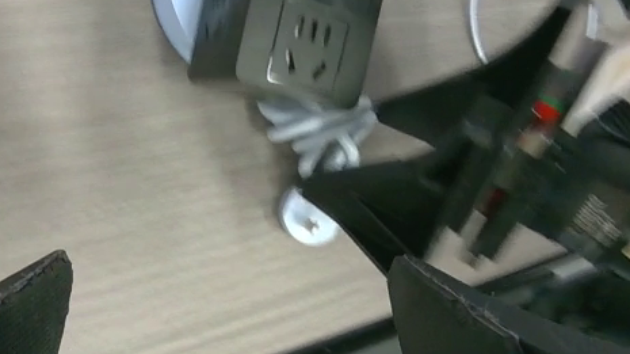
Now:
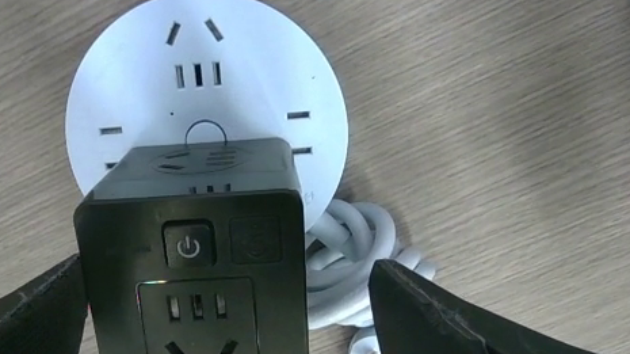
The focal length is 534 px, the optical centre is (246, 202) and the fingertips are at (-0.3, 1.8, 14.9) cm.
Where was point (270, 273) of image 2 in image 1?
[360, 24]
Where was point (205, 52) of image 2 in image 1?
out of view
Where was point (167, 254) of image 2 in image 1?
out of view
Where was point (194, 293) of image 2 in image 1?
[314, 21]
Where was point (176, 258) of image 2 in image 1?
out of view
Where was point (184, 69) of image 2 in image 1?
out of view
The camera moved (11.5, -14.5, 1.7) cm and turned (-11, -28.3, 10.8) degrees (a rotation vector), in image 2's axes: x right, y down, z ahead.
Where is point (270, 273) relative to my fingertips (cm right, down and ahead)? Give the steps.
In image 1: (360, 24)
Lens distortion: small
With the camera's turn undone = (360, 24) rotated by (11, 28.3, -10.8) degrees = (665, -230)
Parallax in y = -230 - 273 = -503 px
Pixels from centre = -230 - 202 = -432 px
Depth = (focal length × move down - pixels from centre × move ahead) / parallax = (534 × (-14.5) - (-432) × 1.7) / (-503) = (-7743 - (-734.4)) / (-503) = -7008.6 / (-503) = 13.9 cm
Right of the camera = (x - centre x) × depth / focal length = (270 - 246) × 13.9 / 534 = 0.6 cm
Down from the camera = (y - centre y) × depth / focal length = (273 - 202) × 13.9 / 534 = 1.8 cm
Offset = (right, down, depth) - fingertips = (0.6, 1.8, 13.9) - (-0.3, 1.8, 14.9) = (0.9, 0.0, -1.0) cm
Would closing now pinch that exact spot? yes
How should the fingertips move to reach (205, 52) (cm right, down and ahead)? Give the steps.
In image 1: out of view, so can't triangulate
Depth ≈ 17.9 cm
Right of the camera = (x - centre x) × depth / focal length = (205 - 246) × 17.9 / 534 = -1.4 cm
Down from the camera = (y - centre y) × depth / focal length = (52 - 202) × 17.9 / 534 = -5.0 cm
Offset = (right, down, depth) - fingertips = (-1.4, -5.0, 17.9) - (-0.3, 1.8, 14.9) = (-1.1, -6.8, 3.0) cm
Would closing now pinch that exact spot? no
